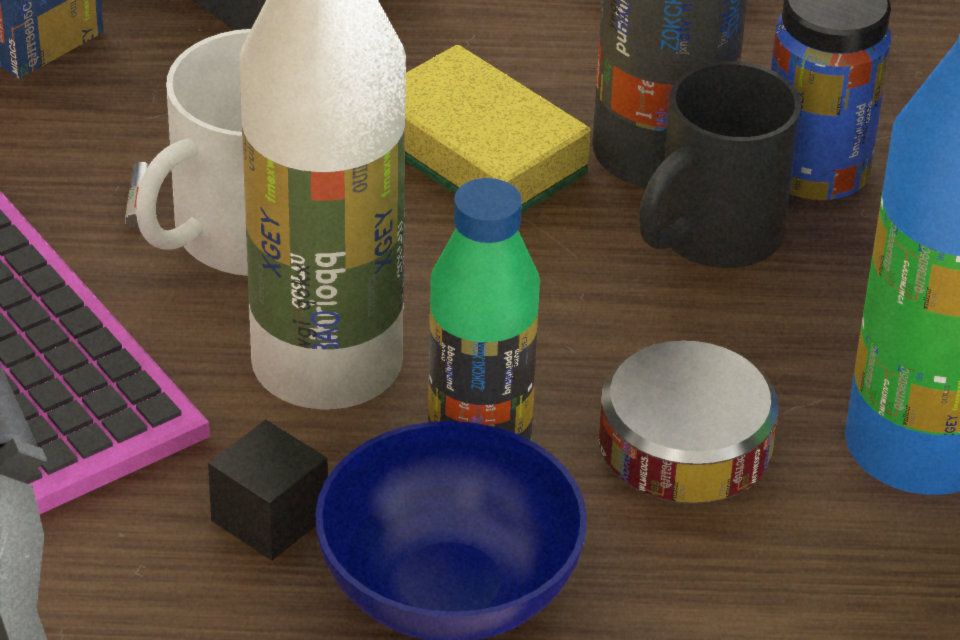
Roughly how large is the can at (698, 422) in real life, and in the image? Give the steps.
Real size ≈ 8.3 cm
Opposite edges: (600, 414), (775, 429)
Size in the image = sqrt((775 - 600)^2 + (429 - 414)^2) = 176 px
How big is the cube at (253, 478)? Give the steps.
Real size ≈ 5.6 cm
Opposite edges: (218, 455), (315, 519)
Size in the image = sqrt((315 - 218)^2 + (519 - 455)^2) = 116 px
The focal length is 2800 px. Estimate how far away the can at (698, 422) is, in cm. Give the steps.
Distance from the camera = focal length * real size / size in the image = 2800 * 8.3 / 176 = 132.0 cm
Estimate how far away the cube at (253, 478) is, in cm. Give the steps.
Distance from the camera = focal length * real size / size in the image = 2800 * 5.6 / 116 = 135.2 cm
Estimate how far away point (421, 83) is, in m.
1.523
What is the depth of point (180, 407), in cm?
135.5
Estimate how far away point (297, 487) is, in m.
1.288
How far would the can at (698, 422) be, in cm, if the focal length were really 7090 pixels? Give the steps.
Distance from the camera = focal length * real size / size in the image = 7090 * 8.3 / 176 = 334.4 cm
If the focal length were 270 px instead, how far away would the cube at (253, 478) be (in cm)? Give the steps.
Distance from the camera = focal length * real size / size in the image = 270 * 5.6 / 116 = 13.0 cm
